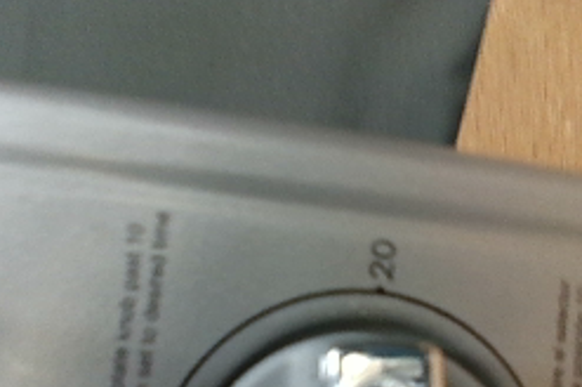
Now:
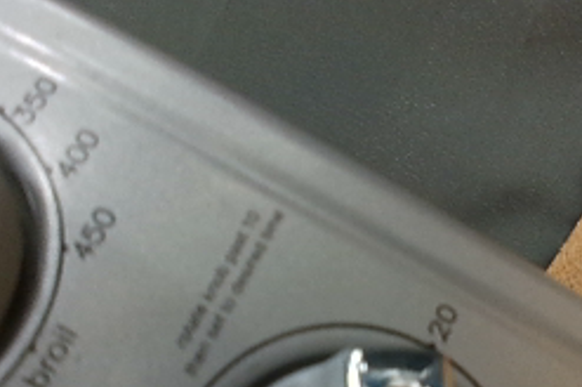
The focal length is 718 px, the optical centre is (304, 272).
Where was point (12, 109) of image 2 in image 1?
out of view
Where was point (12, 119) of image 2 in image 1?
out of view
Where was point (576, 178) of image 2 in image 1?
out of view
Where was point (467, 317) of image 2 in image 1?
[406, 243]
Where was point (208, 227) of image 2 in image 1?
[91, 261]
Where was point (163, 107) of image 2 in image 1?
out of view
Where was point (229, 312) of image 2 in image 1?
[153, 343]
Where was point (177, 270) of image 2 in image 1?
[77, 321]
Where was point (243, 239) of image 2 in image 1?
[136, 259]
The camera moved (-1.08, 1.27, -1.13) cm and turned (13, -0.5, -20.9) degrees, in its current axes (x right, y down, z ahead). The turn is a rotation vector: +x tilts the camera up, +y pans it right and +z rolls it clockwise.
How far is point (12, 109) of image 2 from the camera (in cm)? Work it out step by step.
In image 1: out of view, so can't triangulate
Estimated depth ~ 8.3 cm
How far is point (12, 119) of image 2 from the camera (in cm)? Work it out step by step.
In image 1: out of view, so can't triangulate
Estimated depth ~ 8.3 cm
